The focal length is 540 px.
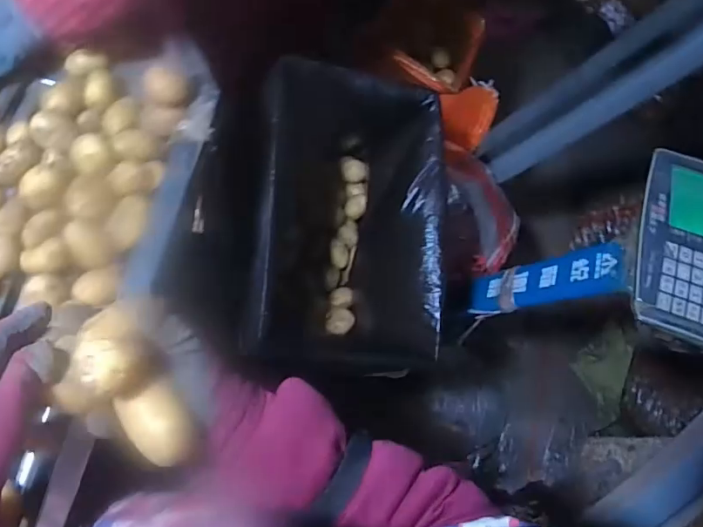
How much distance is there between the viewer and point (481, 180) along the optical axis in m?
1.021

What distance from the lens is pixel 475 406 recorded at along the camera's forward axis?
1549 millimetres

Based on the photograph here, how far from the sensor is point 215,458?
362mm

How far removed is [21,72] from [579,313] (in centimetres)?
154.4

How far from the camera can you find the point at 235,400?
0.373 m

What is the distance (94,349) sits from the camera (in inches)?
11.95

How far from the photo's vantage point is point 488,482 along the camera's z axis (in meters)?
1.508

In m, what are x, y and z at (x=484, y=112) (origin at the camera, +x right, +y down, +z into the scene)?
(0.280, -0.291, 1.018)

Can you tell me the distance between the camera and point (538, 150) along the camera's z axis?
1052 millimetres

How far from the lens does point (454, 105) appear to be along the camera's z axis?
996mm

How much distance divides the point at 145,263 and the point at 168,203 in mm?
64

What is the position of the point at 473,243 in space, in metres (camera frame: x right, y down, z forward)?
(0.247, -0.040, 1.050)

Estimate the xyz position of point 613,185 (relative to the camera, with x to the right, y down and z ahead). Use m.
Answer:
(0.962, -0.273, 1.740)

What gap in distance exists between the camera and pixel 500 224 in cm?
105.5
